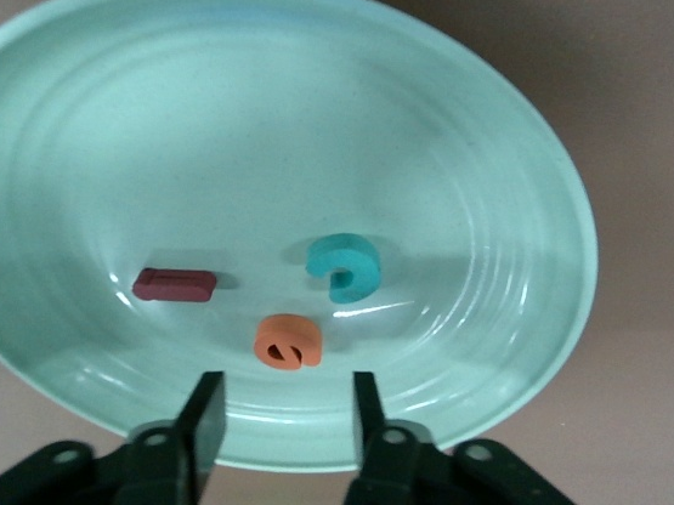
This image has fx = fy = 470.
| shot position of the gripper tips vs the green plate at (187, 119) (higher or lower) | lower |
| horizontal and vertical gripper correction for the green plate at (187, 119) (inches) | left: 1, then up: 4 |
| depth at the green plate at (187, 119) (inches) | 5 |
